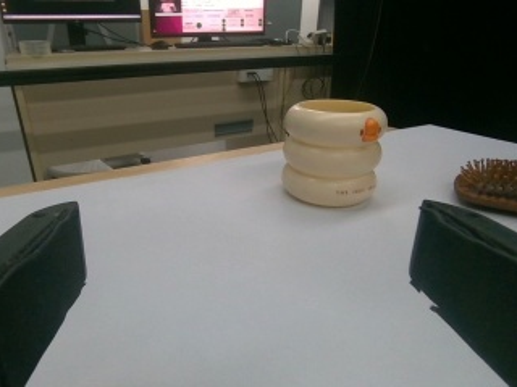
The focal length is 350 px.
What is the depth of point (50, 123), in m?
1.369
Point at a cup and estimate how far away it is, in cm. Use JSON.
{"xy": [333, 153], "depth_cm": 34.6}
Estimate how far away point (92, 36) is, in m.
1.787
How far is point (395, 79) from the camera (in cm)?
148.4
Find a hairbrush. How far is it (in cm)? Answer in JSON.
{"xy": [504, 184], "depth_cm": 35.5}
